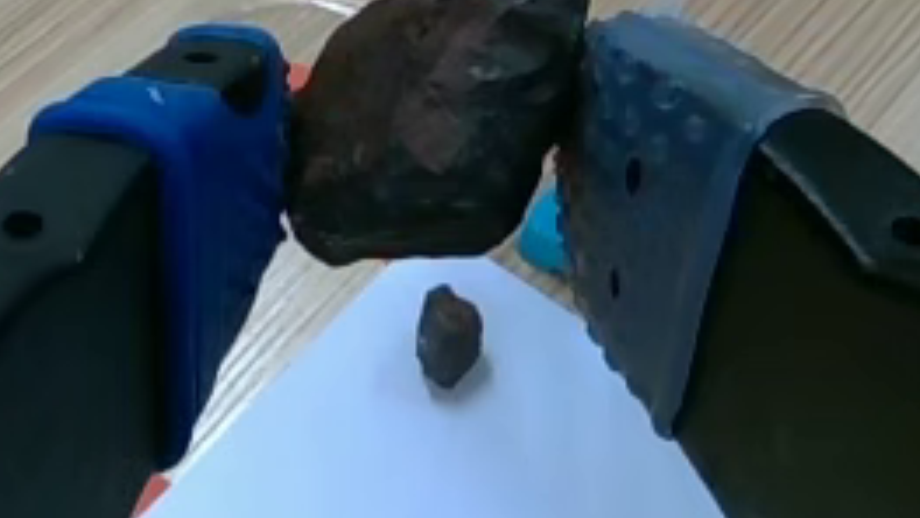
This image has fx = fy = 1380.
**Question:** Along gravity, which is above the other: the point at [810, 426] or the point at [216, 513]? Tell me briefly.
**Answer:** It's the point at [810, 426].

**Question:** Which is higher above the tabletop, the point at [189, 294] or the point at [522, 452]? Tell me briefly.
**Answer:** It's the point at [189, 294].

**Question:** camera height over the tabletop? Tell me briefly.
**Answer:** The camera is at 13.7 inches.

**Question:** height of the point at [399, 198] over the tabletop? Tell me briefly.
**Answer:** It's 9.4 inches up.

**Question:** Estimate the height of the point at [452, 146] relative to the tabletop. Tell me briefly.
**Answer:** It's 9.6 inches up.

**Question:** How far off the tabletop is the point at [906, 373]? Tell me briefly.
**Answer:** It's 10.4 inches up.

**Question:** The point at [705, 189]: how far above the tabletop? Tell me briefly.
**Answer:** It's 10.0 inches up.

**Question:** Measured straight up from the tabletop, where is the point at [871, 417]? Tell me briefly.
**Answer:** Its height is 10.2 inches.

